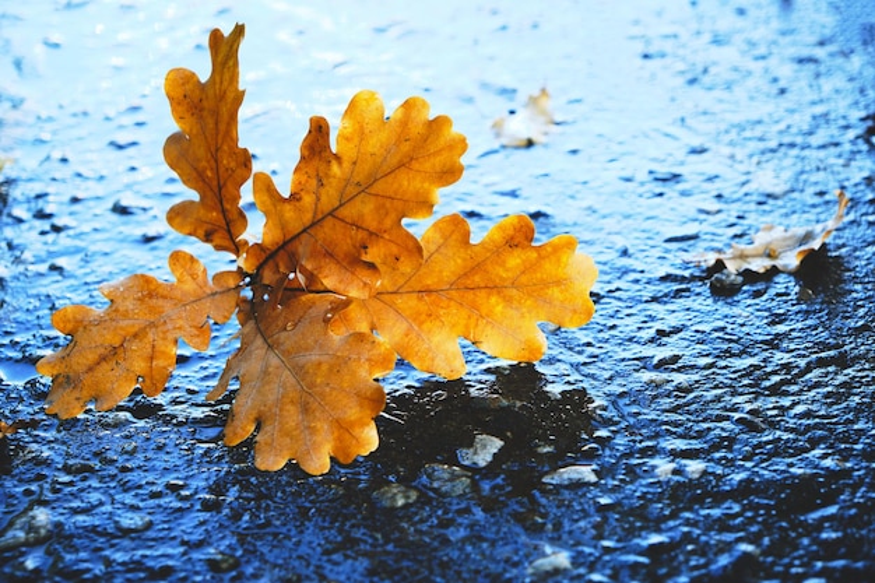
The real width of the oak leaf cluster at (317,277) is roughly 16 centimeters.
The small stone at (572,476) lies at a distance from the yellow oak leaf at (478,297) of about 6 centimeters.
